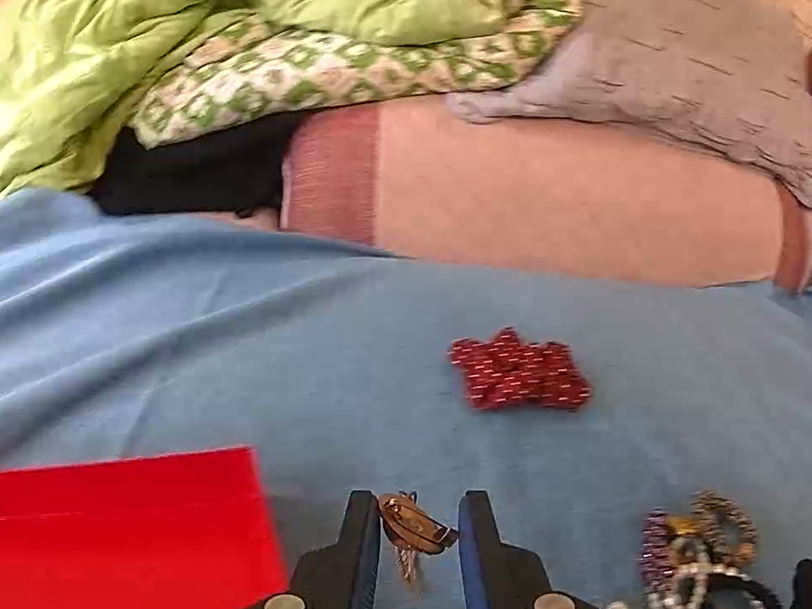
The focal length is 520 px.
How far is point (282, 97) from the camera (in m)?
0.499
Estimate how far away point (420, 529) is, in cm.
12.5
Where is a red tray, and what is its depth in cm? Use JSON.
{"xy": [28, 570], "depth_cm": 18.7}
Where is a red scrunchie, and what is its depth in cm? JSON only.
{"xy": [520, 371], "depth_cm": 35.4}
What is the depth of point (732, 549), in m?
0.272
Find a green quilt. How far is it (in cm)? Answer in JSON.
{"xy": [222, 20], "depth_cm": 49.7}
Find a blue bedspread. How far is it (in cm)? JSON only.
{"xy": [87, 333], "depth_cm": 34.7}
